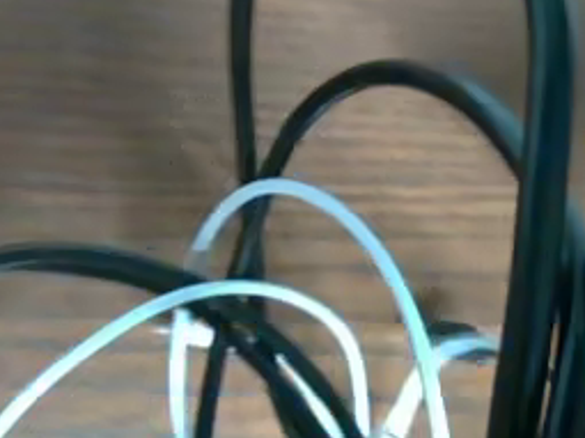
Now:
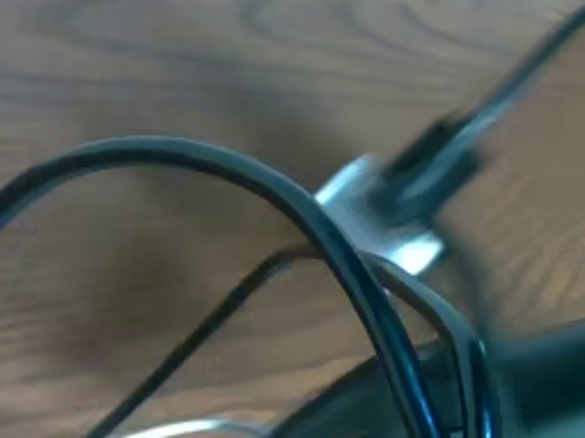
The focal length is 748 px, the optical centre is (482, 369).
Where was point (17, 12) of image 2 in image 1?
out of view
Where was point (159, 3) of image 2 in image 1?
out of view
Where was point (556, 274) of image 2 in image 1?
out of view
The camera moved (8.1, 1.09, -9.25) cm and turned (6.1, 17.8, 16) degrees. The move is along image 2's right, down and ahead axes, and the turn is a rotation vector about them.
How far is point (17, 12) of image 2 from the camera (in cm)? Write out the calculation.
Same point in image 1: out of view, so can't triangulate
Estimated depth ≈ 38.9 cm
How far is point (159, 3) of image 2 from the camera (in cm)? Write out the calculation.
Same point in image 1: out of view, so can't triangulate
Estimated depth ≈ 45.4 cm
